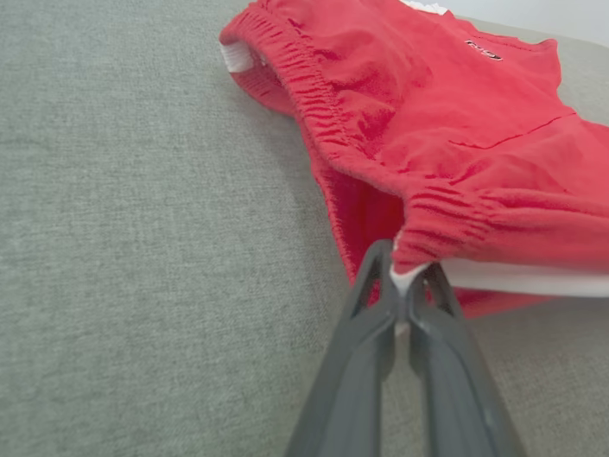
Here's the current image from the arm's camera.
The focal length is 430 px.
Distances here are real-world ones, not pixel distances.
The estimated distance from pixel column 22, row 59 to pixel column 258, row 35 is 0.109 m.
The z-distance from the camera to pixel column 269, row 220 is 0.172 m.
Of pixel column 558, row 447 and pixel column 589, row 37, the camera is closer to pixel column 558, row 447.
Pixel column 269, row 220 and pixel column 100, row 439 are 0.086 m apart.
